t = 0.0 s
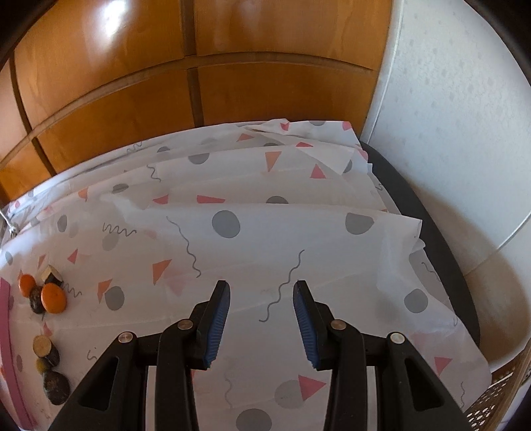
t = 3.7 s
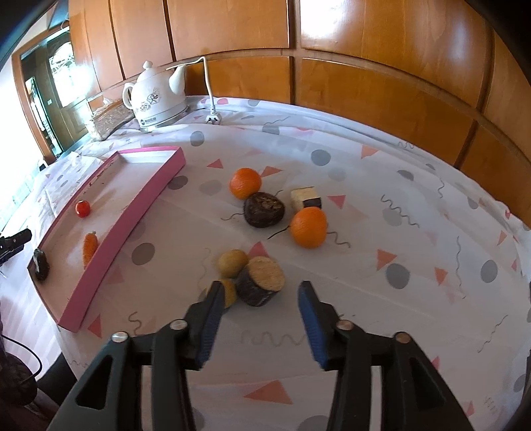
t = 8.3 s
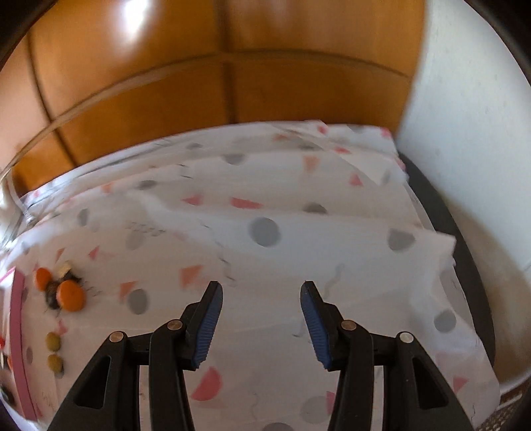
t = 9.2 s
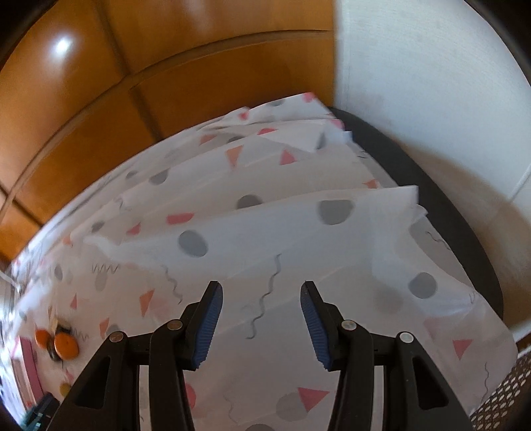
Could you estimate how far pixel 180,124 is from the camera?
31.2cm.
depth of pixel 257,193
24.8cm.
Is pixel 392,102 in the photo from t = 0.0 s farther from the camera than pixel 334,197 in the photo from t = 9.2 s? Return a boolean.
True
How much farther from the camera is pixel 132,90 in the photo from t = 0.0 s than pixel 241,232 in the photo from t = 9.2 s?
5.6cm.
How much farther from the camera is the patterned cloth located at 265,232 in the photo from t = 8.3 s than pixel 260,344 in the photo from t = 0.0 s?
3.2cm.
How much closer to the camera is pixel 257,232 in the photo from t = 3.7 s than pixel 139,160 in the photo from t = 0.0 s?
8.7cm.
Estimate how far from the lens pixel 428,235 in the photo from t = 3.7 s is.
20.5cm.
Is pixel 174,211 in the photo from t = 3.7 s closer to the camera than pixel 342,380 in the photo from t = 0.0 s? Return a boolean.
False
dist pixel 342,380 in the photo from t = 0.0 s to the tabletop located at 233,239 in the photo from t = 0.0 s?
18.2cm.
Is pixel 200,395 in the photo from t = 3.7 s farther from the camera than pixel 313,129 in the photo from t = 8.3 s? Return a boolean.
False
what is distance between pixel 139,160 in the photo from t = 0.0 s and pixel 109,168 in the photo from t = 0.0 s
6.6cm.
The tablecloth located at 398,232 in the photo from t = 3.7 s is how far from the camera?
21.2cm.
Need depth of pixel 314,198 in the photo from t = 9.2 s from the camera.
16.8cm.
